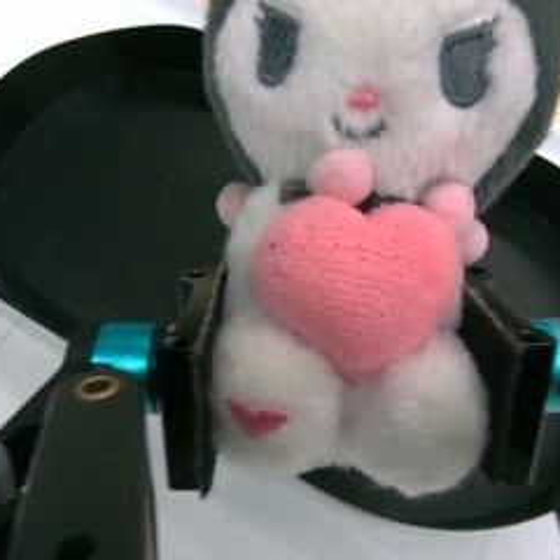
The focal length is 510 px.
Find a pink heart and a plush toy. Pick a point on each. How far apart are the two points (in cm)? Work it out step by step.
Pink heart: pixel (355, 271), depth ≈ 5.7 cm
Plush toy: pixel (381, 99), depth ≈ 6.3 cm
Offset across the image ≈ 2.2 cm
Depth offset = 6.3 - 5.7 = 0.6 cm
Straight-line distance = √(offset across the image² + depth offset²) = √(2.2² + 0.6²) = 2.3 cm
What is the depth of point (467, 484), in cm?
17.1
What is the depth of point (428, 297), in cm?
6.0
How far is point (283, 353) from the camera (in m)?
0.065
